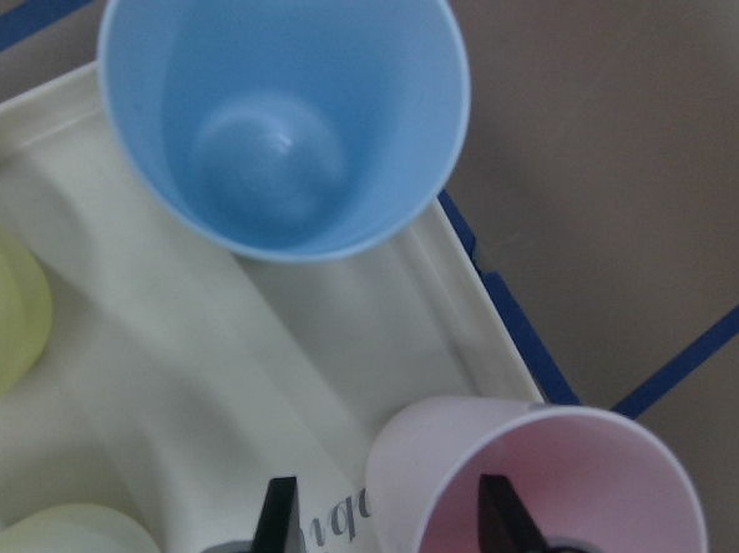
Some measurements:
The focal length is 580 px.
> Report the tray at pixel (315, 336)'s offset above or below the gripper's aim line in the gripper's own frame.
up by 39 mm
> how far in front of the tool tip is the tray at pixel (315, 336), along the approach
50 mm
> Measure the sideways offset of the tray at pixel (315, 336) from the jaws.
left by 23 mm
